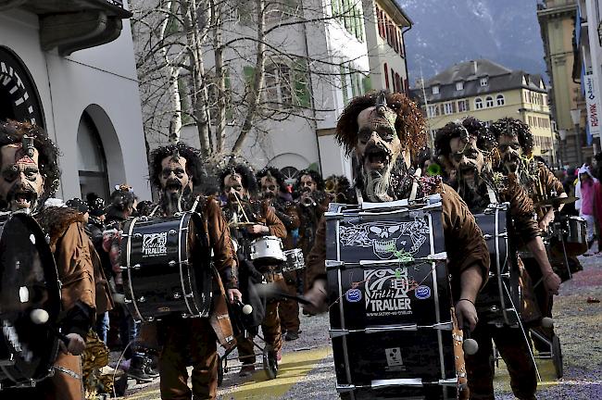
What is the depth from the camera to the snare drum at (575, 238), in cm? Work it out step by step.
Edge pixels: (574, 215), (577, 256)
Actual span across the view ≈ 35.0 cm
Span in pixels = √((577 − 574)² + (256 − 215)²) = 41 px
Focal length ≈ 1080 px
Depth = focal length × actual span ÷ span in pixels = 1080 × 35.0 ÷ 41 = 922.0 cm
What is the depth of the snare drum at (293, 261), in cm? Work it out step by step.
Edge pixels: (293, 248), (293, 271)
Actual span across the view ≈ 24.7 cm
Span in pixels = 271 − 248 = 23 px
Depth = focal length × actual span ÷ span in pixels = 1080 × 24.7 ÷ 23 = 1159.8 cm
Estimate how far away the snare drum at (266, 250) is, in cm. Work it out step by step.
Edge pixels: (250, 253), (285, 253)
Actual span across the view ≈ 31.5 cm
Span in pixels = 285 − 250 = 35 px
Depth = focal length × actual span ÷ span in pixels = 1080 × 31.5 ÷ 35 = 972.0 cm
